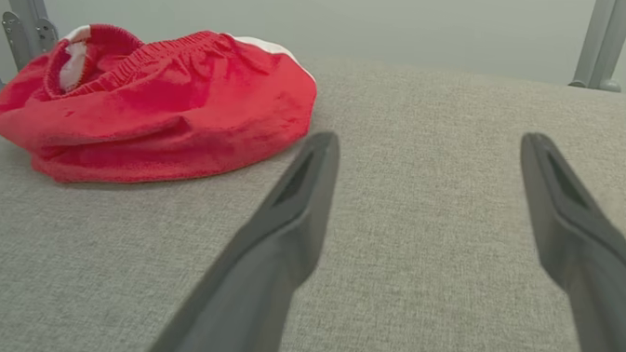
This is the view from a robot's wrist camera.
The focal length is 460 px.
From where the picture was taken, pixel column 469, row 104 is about 381 mm away.
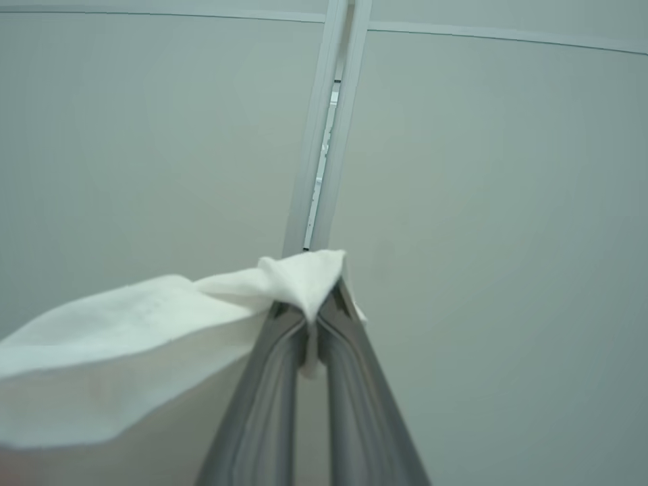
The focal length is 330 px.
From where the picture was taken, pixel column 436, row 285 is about 601 mm away.
